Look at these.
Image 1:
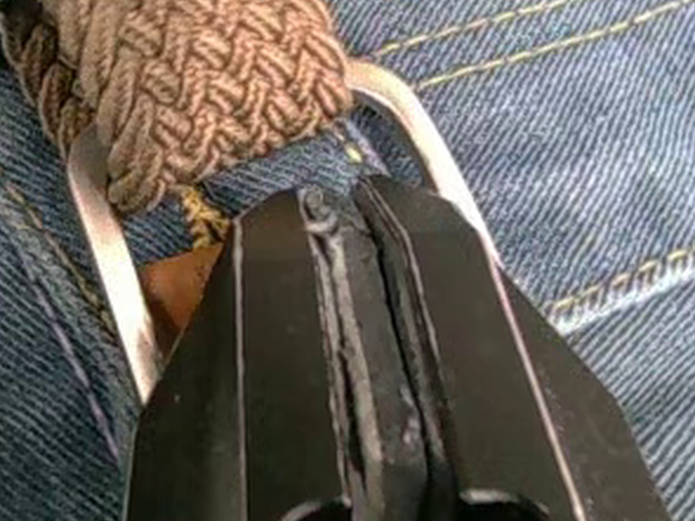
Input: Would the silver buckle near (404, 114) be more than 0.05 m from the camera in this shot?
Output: Yes.
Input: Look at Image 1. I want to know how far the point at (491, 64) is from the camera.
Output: 0.118 m.
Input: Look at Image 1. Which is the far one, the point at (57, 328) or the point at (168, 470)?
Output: The point at (57, 328).
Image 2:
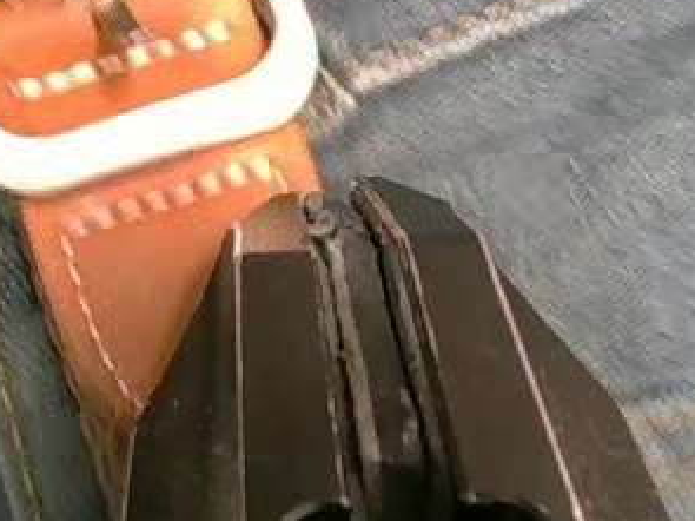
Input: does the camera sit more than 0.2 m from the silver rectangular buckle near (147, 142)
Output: No.
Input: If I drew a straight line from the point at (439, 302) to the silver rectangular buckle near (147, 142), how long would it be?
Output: 0.040 m.
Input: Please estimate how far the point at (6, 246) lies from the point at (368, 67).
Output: 0.048 m.
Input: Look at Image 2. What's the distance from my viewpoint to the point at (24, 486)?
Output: 0.092 m.
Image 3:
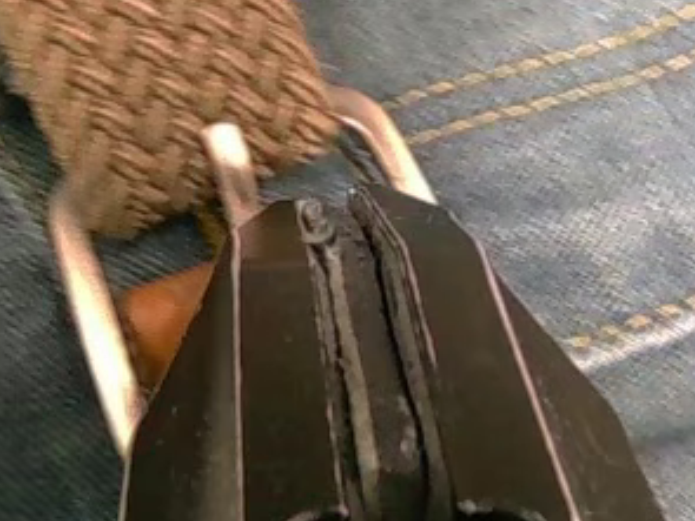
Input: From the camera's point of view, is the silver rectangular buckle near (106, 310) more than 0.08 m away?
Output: Yes.
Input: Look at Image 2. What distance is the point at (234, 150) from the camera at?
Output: 0.099 m.
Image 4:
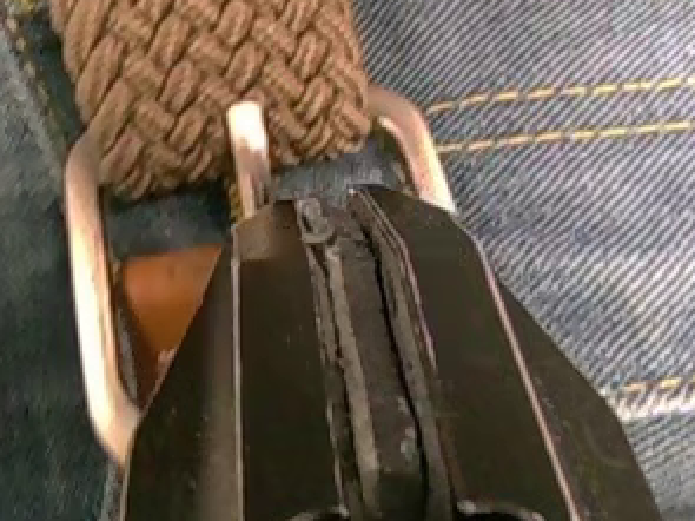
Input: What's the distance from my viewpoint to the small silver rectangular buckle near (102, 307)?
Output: 0.092 m.
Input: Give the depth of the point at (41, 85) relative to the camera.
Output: 0.107 m.
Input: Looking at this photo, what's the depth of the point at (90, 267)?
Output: 0.093 m.
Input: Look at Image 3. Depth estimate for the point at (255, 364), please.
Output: 0.065 m.
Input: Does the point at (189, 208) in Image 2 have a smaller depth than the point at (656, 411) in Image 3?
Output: Yes.
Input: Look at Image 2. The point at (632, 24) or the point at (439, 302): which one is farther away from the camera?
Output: The point at (632, 24).
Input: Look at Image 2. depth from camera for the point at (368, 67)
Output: 0.113 m.
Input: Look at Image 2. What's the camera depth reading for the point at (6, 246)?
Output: 0.100 m.
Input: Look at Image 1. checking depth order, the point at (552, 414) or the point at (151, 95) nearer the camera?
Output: The point at (552, 414).
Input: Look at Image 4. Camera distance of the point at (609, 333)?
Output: 0.109 m.
